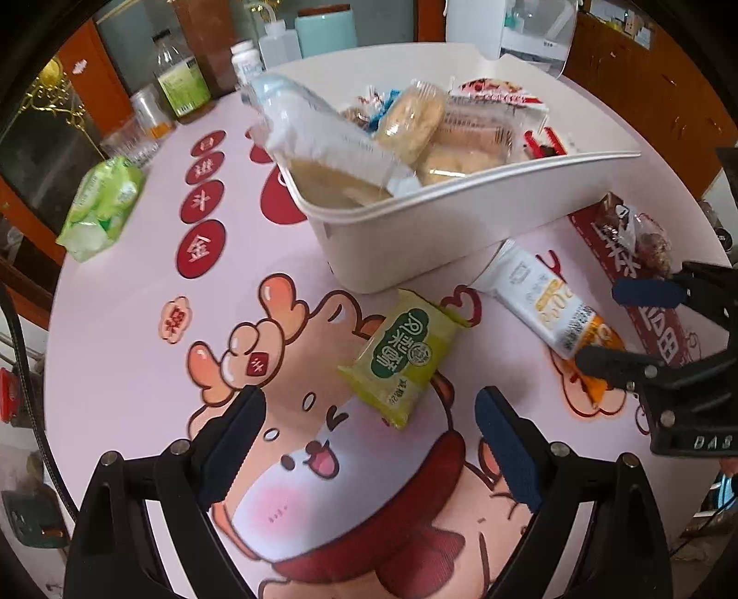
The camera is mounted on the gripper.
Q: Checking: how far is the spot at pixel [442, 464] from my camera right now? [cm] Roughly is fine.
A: 14 centimetres
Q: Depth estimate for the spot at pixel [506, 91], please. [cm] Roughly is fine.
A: 21 centimetres
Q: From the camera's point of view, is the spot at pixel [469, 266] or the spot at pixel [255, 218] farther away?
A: The spot at pixel [255, 218]
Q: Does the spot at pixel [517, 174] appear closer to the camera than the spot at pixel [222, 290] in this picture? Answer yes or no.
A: Yes
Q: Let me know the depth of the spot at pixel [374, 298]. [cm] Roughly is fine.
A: 18 centimetres
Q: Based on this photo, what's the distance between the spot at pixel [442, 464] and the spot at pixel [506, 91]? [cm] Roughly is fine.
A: 35 centimetres
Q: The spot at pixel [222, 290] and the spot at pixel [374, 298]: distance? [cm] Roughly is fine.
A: 11 centimetres
